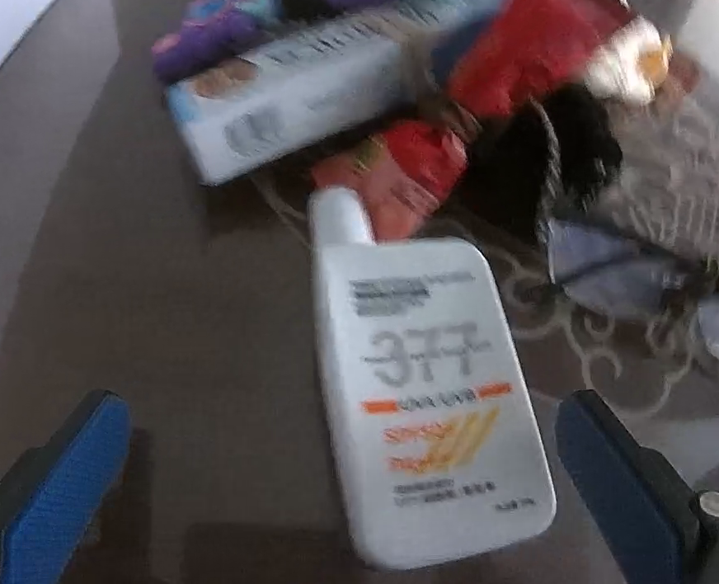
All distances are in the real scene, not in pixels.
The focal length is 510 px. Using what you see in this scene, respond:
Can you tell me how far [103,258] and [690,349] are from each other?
0.24 metres

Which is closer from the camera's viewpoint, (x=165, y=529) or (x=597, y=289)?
(x=165, y=529)

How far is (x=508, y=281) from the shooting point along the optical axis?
189 millimetres

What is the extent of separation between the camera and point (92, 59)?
21.3cm

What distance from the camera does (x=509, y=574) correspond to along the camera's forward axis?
0.13 meters

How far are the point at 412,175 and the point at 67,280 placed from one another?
12.5cm

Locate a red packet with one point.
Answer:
(534, 40)

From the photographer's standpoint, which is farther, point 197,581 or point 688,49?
point 688,49

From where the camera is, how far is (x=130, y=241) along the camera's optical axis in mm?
166

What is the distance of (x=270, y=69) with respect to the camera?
0.17 meters

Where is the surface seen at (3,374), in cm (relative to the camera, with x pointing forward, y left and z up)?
(13.2, 11.3, -2.9)

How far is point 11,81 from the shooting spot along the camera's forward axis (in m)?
0.20

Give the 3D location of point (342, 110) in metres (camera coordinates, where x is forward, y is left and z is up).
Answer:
(0.179, 0.006, 0.067)

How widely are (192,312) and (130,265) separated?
2.9 centimetres

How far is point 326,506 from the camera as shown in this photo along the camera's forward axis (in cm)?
13.4

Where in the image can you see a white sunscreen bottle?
[419,387]

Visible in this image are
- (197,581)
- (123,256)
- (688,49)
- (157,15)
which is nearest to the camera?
(197,581)

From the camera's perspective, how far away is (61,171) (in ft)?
0.58
